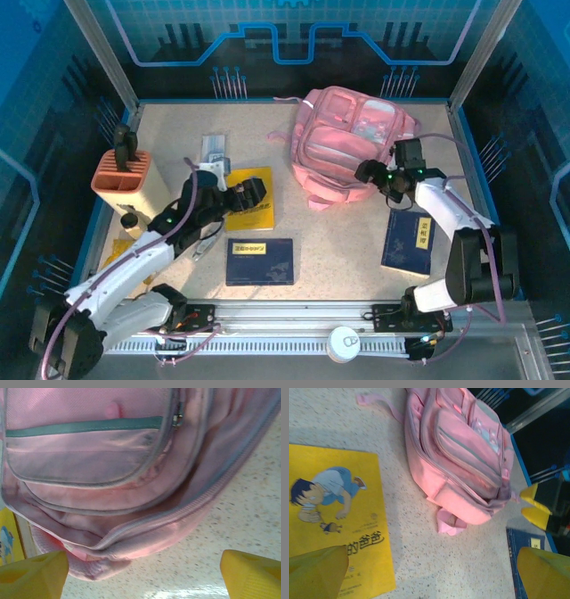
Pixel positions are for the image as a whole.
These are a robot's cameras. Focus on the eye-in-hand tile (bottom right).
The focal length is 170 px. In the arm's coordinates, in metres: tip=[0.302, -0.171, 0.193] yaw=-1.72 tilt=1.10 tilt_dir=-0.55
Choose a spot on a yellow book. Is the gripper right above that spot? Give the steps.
Yellow book: pixel (337, 520)
Spot straight below the gripper: (351, 570)
Gap right in the picture ≈ -0.030 m
Gap up in the picture ≈ 0.059 m
Picture right, in the arm's axes = (cos(yaw), sin(yaw)) = (cos(-1.72), sin(-1.72)) = (-0.149, -0.989)
Picture up, in the arm's axes = (-sin(yaw), cos(yaw)) = (0.989, -0.149)
Move = gap right × picture right + gap up × picture up = -0.030 × (-0.149, -0.989) + 0.059 × (0.989, -0.149) = (0.063, 0.021) m
New position = tip + move = (0.302, -0.171) + (0.063, 0.021) = (0.365, -0.150) m
Length of the move = √(0.063² + 0.021²) = 0.066 m
Lined up (within 0.02 m)? 0.066 ≥ 0.02, so no
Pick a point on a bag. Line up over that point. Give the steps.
Bag: pixel (460, 462)
Spot straight below the gripper: (351, 570)
Gap right in the picture ≈ 0.154 m
Gap up in the picture ≈ 0.204 m
Picture right, in the arm's axes = (cos(yaw), sin(yaw)) = (cos(-1.72), sin(-1.72)) = (-0.149, -0.989)
Picture up, in the arm's axes = (-sin(yaw), cos(yaw)) = (0.989, -0.149)
Move = gap right × picture right + gap up × picture up = 0.154 × (-0.149, -0.989) + 0.204 × (0.989, -0.149) = (0.179, -0.183) m
New position = tip + move = (0.302, -0.171) + (0.179, -0.183) = (0.481, -0.354) m
Length of the move = √(0.179² + (-0.183)²) = 0.256 m
Already lined up (within 0.02 m)? 0.256 ≥ 0.02, so no
